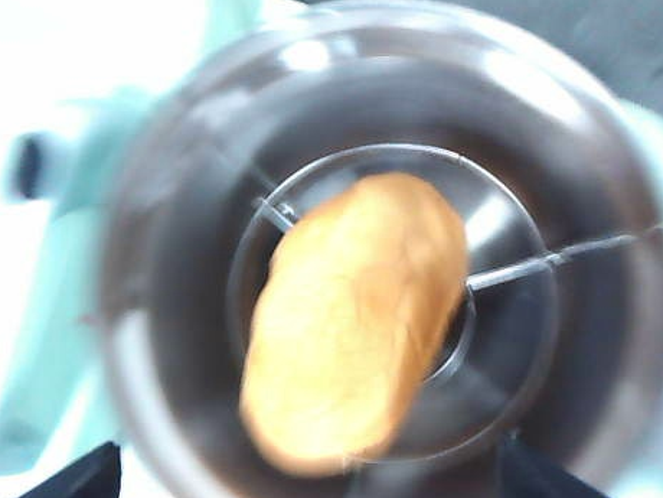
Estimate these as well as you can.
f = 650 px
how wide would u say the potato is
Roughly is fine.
Probably around 5 centimeters.
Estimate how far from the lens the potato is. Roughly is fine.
Roughly 17 centimeters from the viewpoint.
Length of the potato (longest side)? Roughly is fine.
around 9 centimeters
